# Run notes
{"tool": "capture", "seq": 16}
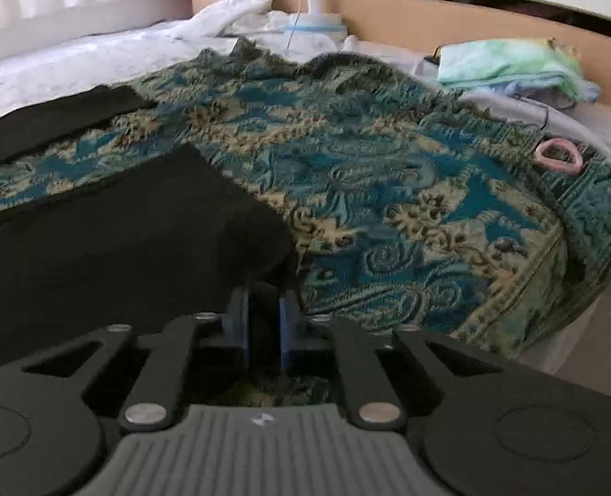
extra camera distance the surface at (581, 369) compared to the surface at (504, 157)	15.6 centimeters
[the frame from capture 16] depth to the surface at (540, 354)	26.8 centimeters
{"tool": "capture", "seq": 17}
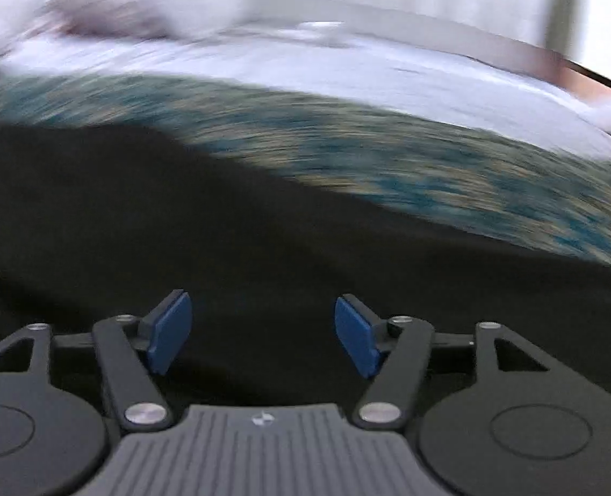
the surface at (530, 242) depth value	34.5 centimeters
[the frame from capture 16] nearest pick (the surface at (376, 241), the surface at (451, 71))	the surface at (376, 241)
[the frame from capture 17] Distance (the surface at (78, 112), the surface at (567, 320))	58.0 centimeters
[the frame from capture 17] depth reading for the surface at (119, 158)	30.5 centimeters
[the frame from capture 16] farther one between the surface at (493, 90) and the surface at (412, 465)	the surface at (493, 90)
